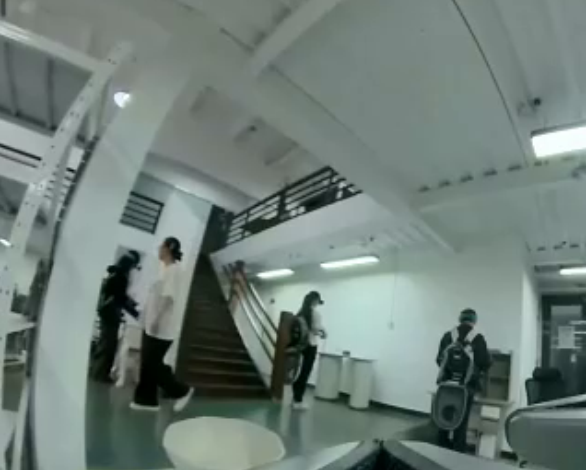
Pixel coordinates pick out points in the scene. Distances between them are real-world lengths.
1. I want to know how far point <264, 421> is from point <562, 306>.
Roughly 17.7 feet.
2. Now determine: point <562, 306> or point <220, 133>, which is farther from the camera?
Point <220, 133>, by depth.
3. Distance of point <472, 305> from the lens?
Roughly 9.6 feet from the viewpoint.
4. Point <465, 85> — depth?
Roughly 5.2 feet from the viewpoint.
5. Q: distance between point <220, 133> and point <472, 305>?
About 23.0 feet apart.
